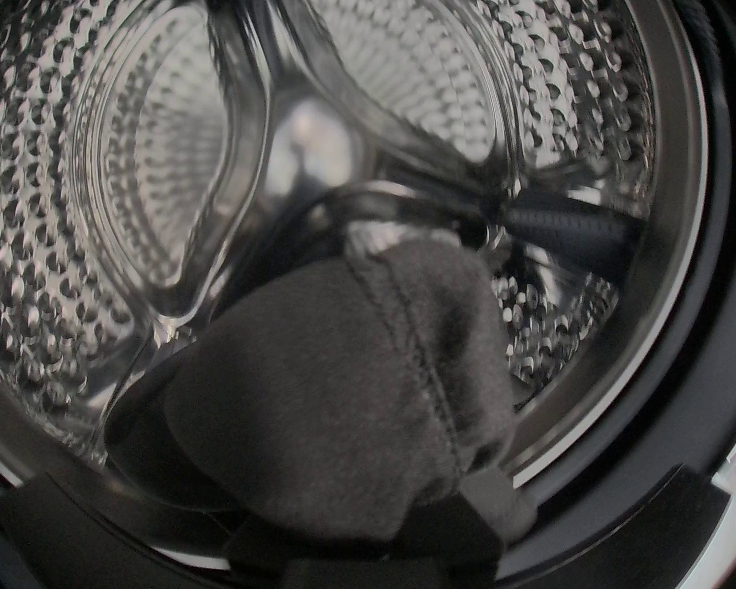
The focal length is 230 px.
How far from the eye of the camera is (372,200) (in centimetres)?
20.4

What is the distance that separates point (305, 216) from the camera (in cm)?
18.4

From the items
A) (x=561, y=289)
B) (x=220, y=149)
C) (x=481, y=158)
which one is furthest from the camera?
(x=481, y=158)

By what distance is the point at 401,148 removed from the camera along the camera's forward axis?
191 millimetres

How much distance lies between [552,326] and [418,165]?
0.684ft

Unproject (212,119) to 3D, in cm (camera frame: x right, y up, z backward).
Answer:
(-12.5, 14.3, -13.4)

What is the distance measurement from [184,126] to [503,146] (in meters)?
0.34

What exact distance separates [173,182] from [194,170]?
24mm

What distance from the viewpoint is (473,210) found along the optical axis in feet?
0.86

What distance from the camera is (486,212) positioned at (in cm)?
26.8

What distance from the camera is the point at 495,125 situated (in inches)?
8.66

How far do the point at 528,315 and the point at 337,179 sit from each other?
236 millimetres

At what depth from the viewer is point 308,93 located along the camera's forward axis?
143 mm

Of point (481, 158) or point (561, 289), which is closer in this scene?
point (561, 289)

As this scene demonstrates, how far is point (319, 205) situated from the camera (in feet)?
0.61

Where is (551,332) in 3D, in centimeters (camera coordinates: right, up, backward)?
(18.2, -3.8, -19.1)

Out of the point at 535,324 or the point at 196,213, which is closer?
the point at 196,213

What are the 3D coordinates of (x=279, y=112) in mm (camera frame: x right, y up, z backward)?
(-69, 144, -144)

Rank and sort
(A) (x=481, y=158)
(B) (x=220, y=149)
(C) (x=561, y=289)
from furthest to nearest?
1. (A) (x=481, y=158)
2. (C) (x=561, y=289)
3. (B) (x=220, y=149)

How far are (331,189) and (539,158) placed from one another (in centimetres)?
24.0

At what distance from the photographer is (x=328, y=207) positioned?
0.19 m

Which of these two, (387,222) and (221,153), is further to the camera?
(387,222)

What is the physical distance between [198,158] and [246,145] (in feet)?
0.15
